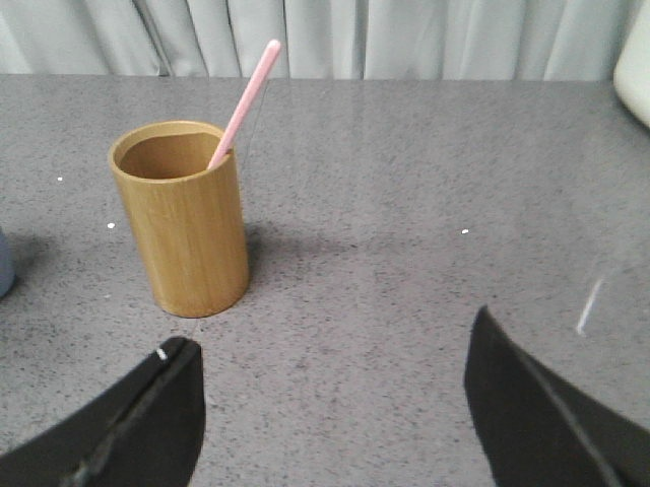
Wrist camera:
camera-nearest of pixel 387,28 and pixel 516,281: pixel 516,281
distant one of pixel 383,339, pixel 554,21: pixel 554,21
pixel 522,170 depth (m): 0.549
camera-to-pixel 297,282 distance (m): 0.425
